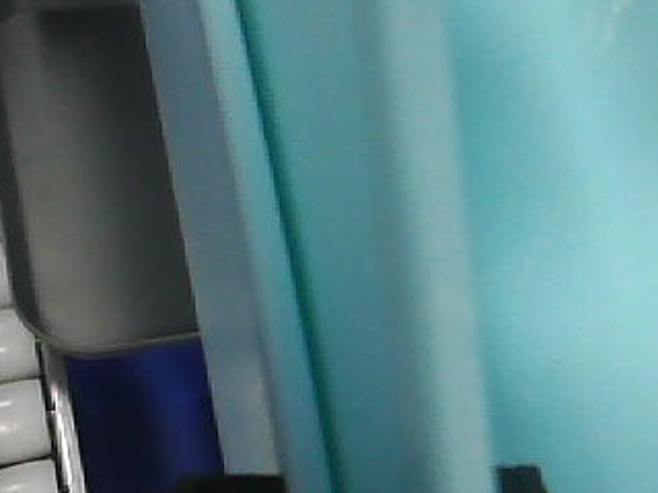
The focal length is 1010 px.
Q1. Which one is deeper in the image, pixel (48, 346) or pixel (315, 362)?
(a) pixel (48, 346)
(b) pixel (315, 362)
A1. (a) pixel (48, 346)

Q2. What's the depth of pixel (206, 9) in this frame?
(a) 20.8 centimeters
(b) 5.0 centimeters
(c) 10.2 centimeters
A2. (c) 10.2 centimeters

Q3. Let me check the distance from pixel (315, 362) to pixel (206, 9).
(a) 3.9 centimeters
(b) 2.2 centimeters
A3. (a) 3.9 centimeters

